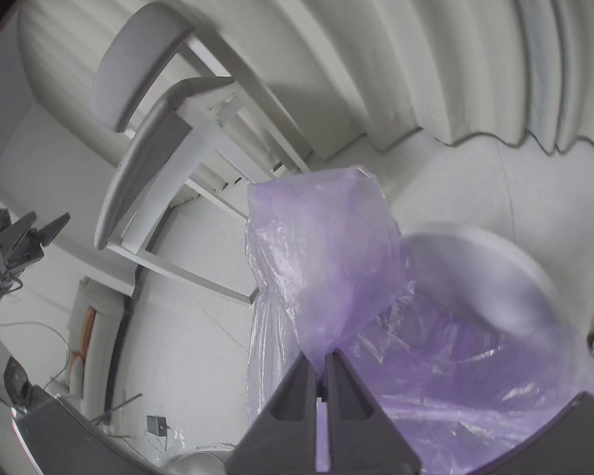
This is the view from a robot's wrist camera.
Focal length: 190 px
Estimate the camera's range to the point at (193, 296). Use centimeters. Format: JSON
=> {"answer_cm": 85.7}
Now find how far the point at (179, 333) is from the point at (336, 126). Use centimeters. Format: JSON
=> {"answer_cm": 112.6}
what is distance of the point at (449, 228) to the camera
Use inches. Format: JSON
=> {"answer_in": 4.7}
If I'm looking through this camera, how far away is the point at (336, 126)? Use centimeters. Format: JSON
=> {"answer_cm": 59.9}
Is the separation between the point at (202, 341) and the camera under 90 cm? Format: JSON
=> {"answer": true}
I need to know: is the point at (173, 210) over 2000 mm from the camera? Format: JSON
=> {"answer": true}
